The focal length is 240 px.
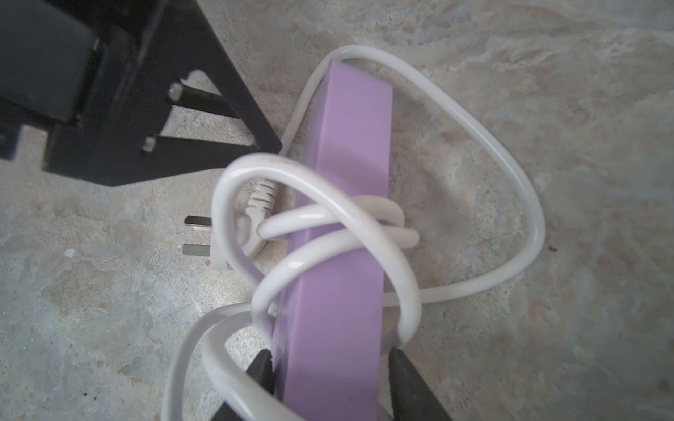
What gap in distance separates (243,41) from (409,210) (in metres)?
0.189

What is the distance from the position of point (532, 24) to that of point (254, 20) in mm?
207

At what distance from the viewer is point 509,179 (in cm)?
14.8

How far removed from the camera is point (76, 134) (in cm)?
8.8

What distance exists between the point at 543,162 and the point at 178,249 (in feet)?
0.788

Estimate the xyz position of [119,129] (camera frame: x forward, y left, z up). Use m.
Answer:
(0.096, 0.086, 0.030)

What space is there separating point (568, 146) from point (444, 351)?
13.2cm

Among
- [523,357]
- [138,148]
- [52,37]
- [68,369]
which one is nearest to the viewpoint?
[52,37]

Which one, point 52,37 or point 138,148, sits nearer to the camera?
point 52,37

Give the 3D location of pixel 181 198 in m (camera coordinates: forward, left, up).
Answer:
(0.179, 0.117, 0.008)

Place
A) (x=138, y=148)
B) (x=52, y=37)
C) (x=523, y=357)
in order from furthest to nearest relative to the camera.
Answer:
(x=523, y=357) > (x=138, y=148) > (x=52, y=37)

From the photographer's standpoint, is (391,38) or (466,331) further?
(391,38)

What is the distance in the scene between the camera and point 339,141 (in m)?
0.102

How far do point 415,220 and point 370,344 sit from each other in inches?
3.42

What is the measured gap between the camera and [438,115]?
6.48 inches

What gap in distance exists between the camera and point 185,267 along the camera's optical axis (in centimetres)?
16.5

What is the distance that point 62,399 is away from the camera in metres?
0.155

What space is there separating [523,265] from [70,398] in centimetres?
29.9

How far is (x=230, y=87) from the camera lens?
0.379 feet

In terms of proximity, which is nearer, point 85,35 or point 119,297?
point 85,35

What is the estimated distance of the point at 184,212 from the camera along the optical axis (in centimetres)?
17.6

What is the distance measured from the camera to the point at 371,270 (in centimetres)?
8.6

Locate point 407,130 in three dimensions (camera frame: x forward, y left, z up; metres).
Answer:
(0.165, -0.046, 0.049)
